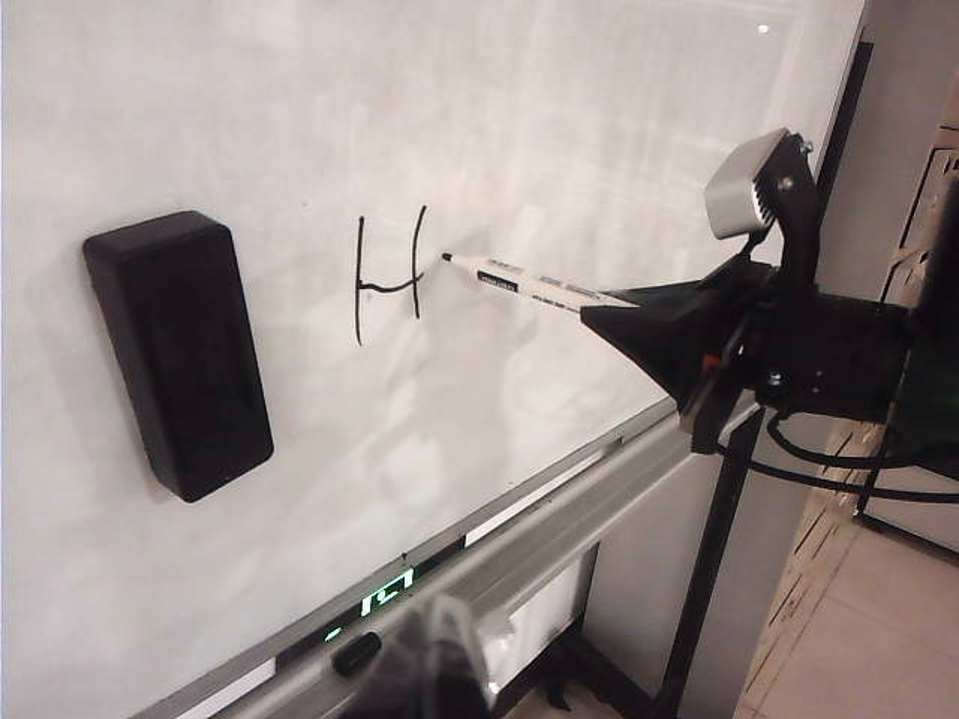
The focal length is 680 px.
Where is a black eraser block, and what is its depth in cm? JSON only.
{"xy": [179, 352], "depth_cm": 28.2}
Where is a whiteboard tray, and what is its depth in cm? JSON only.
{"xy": [571, 517], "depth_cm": 65.9}
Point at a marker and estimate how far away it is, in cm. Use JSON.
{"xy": [517, 277], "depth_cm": 40.9}
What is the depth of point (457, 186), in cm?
41.3
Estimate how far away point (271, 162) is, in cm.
31.1
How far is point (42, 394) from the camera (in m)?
0.273
